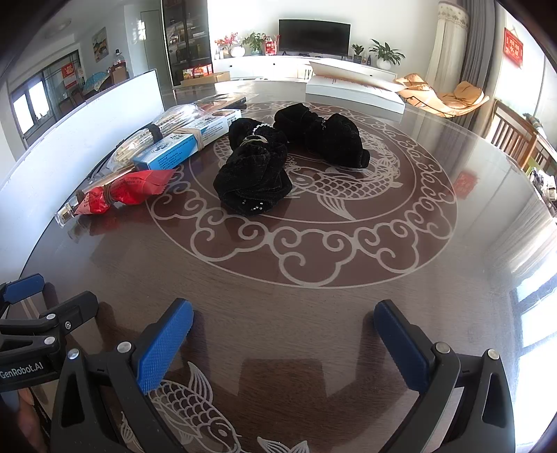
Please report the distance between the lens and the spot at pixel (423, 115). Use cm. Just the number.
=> 35.7
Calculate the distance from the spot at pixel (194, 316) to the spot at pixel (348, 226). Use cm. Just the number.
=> 11.9
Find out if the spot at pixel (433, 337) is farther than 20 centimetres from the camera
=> No
